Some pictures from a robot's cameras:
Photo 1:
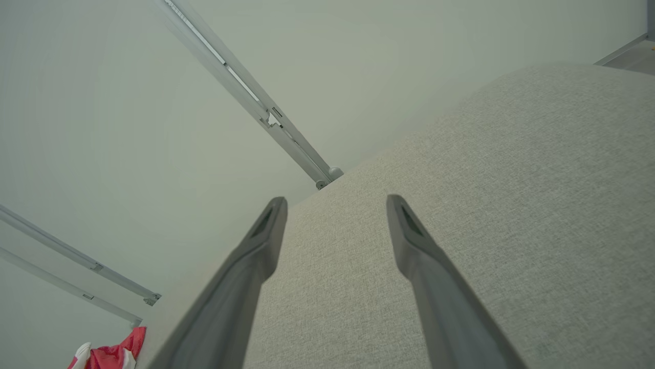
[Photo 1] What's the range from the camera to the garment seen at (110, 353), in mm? 479 millimeters.
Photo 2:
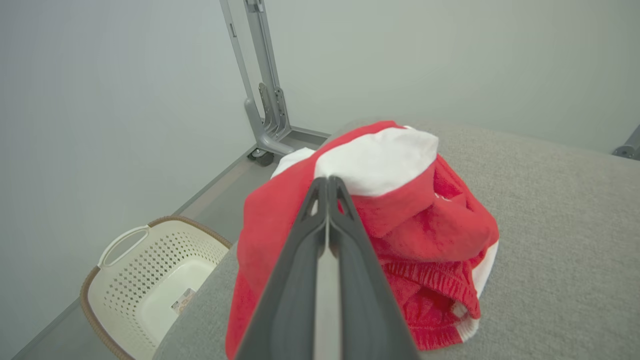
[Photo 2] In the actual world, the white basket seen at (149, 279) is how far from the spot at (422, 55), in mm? 864 millimeters.
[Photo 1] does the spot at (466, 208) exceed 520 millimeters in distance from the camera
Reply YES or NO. NO.
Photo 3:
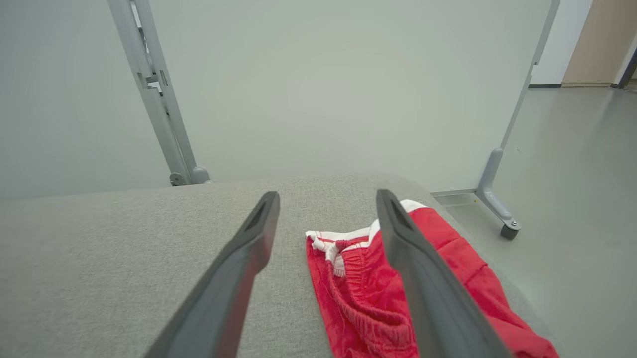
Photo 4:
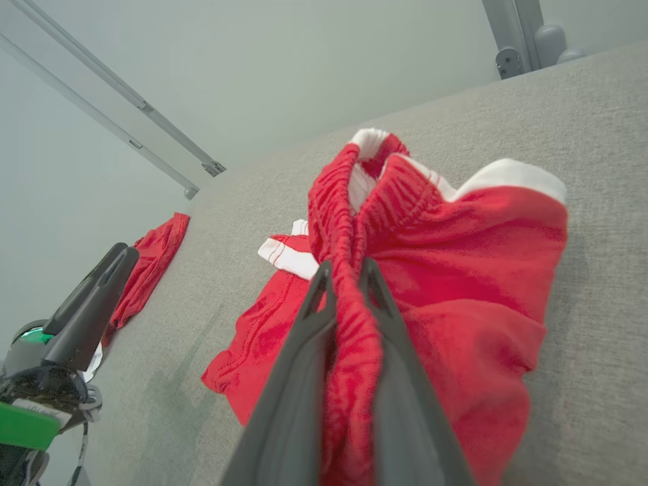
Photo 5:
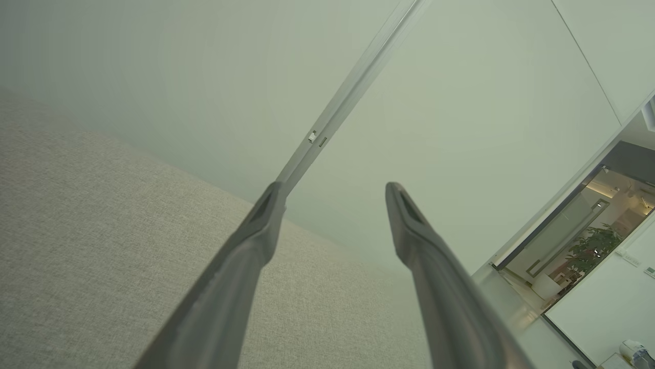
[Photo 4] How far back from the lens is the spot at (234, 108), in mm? 904 millimeters.
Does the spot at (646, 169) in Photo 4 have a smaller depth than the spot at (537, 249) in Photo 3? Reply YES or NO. YES.
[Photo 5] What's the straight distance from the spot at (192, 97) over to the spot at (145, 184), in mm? 376 millimeters.
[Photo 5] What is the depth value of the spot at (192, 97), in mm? 627 millimeters.
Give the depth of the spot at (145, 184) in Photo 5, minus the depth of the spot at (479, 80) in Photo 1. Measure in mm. -339 millimeters.
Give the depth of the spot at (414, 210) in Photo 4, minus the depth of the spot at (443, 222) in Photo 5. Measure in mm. -859 millimeters.
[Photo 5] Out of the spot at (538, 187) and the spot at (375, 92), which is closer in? The spot at (375, 92).
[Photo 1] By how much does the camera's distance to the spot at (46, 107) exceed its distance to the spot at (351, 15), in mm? 92 millimeters.
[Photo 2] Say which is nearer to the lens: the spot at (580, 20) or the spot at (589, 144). The spot at (580, 20).
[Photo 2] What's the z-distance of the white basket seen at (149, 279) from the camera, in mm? 575 millimeters.
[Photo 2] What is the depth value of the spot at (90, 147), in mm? 454 millimeters.
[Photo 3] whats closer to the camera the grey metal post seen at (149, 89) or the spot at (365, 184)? The spot at (365, 184).
